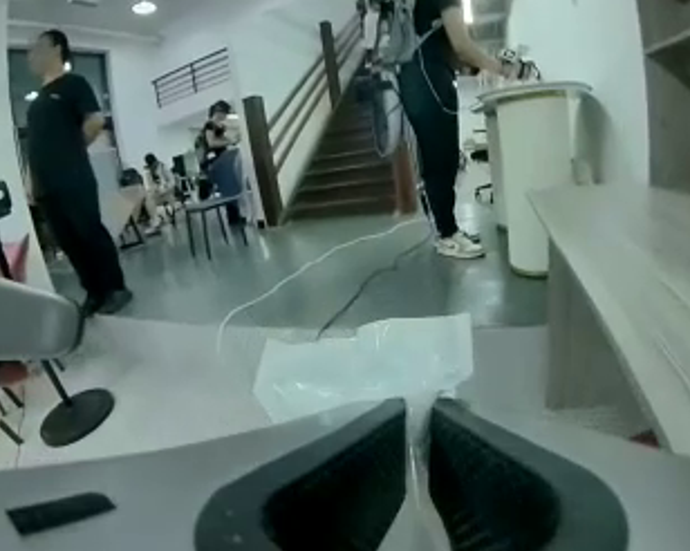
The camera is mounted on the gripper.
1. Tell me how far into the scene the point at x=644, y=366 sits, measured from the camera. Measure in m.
~0.18 meters
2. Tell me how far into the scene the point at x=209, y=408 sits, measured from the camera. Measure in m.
~1.43 meters
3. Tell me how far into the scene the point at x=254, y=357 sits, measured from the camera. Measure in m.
~1.46 meters
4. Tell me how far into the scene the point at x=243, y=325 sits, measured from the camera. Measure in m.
~1.45 meters
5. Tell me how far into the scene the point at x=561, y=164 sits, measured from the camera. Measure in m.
~1.06 meters
